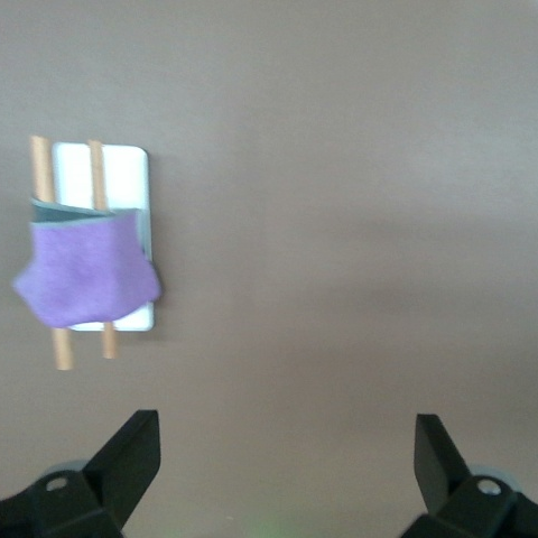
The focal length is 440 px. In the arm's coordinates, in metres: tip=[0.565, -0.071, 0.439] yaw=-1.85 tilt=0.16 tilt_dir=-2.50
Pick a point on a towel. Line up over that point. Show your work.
Towel: at (84, 276)
Going straight down, the gripper lands at: (266, 260)
Error right in the picture ~ -0.191 m
Error up in the picture ~ 0.012 m (measured in the arm's xy plane; from this camera angle, the point appears below the landing spot)
Picture right, in the arm's axes = (cos(yaw), sin(yaw)) = (cos(-1.85), sin(-1.85)) = (-0.276, -0.961)
Picture up, in the arm's axes = (-sin(yaw), cos(yaw)) = (0.961, -0.276)
Move = error right * picture right + error up * picture up = -0.191 * (-0.276, -0.961) + 0.012 * (0.961, -0.276) = (0.064, 0.180) m
New position = tip + move = (0.565, -0.071) + (0.064, 0.180) = (0.629, 0.109) m
Length of the move = sqrt(0.064**2 + 0.180**2) = 0.191 m
Lined up already (within 0.02 m)? 0.191 >= 0.02, so no
